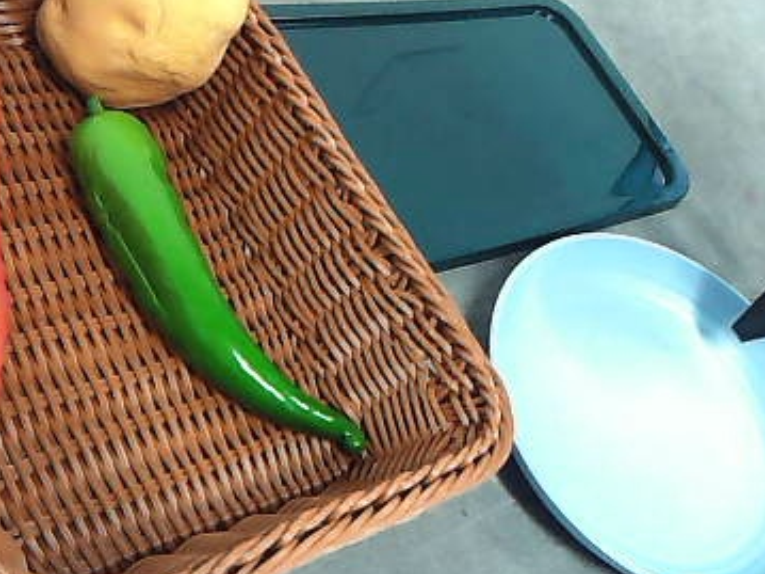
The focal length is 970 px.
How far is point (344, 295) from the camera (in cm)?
38.0
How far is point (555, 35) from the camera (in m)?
0.59
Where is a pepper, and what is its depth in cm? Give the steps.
Position in the image: (180, 278)
Opposite edges: (79, 124), (296, 430)
Span in pixels = sqrt((296 - 79)^2 + (430 - 124)^2) = 375 px
True span: about 13.7 cm
Depth = focal length * true span / span in pixels = 970 * 13.7 / 375 = 35.4 cm
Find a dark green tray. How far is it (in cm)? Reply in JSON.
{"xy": [486, 109], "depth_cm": 53.0}
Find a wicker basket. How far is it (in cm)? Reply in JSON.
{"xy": [422, 376], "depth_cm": 36.6}
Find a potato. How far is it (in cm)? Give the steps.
Position in the image: (145, 7)
Opposite edges: (39, 13), (248, 13)
Span in pixels = 248 - 39 = 209 px
True span: about 7.7 cm
Depth = focal length * true span / span in pixels = 970 * 7.7 / 209 = 35.7 cm
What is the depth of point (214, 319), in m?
0.35
